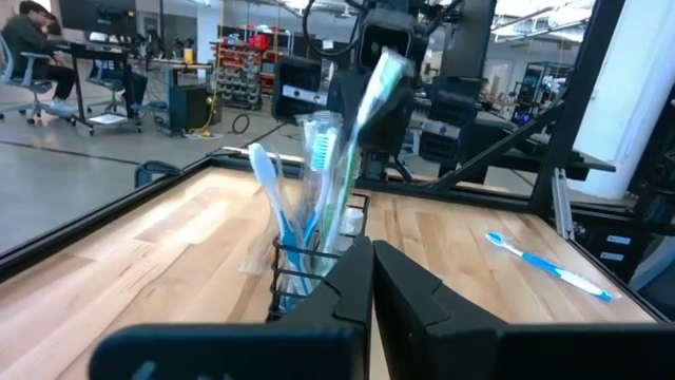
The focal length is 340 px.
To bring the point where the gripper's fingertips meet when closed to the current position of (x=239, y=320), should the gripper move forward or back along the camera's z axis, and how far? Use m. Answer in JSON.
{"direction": "forward", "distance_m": 0.164}

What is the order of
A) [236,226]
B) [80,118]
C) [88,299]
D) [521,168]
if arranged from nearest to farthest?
[88,299]
[236,226]
[521,168]
[80,118]

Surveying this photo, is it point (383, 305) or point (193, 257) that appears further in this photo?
point (193, 257)

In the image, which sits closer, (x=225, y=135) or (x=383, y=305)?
(x=383, y=305)

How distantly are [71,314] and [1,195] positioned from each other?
86.22 inches

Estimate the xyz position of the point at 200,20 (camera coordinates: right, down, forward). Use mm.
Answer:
(-1449, -1791, 3517)

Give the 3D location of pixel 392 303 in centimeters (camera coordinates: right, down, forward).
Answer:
(1.2, 2.5, 7.8)

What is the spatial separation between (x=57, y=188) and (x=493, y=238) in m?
2.323

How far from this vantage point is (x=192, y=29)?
3526 millimetres

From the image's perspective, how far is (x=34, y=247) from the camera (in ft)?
1.035

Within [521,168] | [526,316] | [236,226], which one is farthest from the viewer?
[521,168]

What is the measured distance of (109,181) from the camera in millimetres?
2066

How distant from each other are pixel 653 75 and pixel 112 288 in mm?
4076

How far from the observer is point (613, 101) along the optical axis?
3186mm

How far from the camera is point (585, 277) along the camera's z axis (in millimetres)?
384

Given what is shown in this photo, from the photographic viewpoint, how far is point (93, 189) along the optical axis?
6.414 ft

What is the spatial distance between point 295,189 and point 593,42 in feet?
1.879

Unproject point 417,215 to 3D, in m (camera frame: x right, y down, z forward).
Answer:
(0.106, 0.031, 0.474)

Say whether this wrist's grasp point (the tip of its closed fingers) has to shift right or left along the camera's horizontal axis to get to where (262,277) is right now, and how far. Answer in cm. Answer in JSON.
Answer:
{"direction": "left", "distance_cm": 8.4}

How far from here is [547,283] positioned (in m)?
0.366

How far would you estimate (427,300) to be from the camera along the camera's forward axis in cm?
6.7

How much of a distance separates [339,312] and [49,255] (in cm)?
37.7

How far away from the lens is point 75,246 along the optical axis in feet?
1.080

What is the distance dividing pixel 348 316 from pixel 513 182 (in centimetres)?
68.3

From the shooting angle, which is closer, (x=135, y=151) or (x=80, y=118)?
(x=135, y=151)

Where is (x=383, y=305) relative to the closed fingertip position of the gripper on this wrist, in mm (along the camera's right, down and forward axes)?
(1, 9, -24)

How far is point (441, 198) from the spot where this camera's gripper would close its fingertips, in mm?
454
